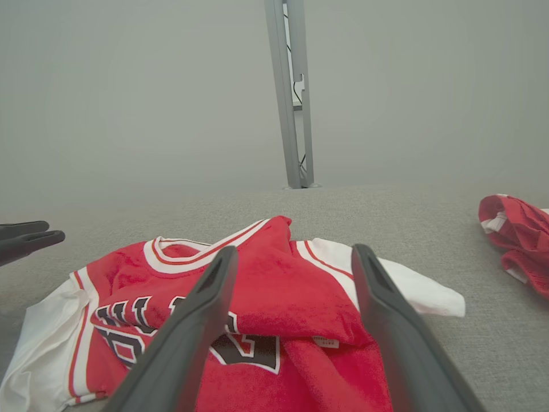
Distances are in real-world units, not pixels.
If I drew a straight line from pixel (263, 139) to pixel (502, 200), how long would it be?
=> 53.4 centimeters
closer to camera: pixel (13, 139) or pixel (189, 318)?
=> pixel (189, 318)
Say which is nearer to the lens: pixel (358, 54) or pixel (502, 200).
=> pixel (502, 200)
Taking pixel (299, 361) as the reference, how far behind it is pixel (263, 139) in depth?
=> 54.3 centimeters
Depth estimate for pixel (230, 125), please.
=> 68.7 centimeters
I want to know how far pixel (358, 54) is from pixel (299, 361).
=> 61.4 centimeters
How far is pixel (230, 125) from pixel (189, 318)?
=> 65.8 centimeters
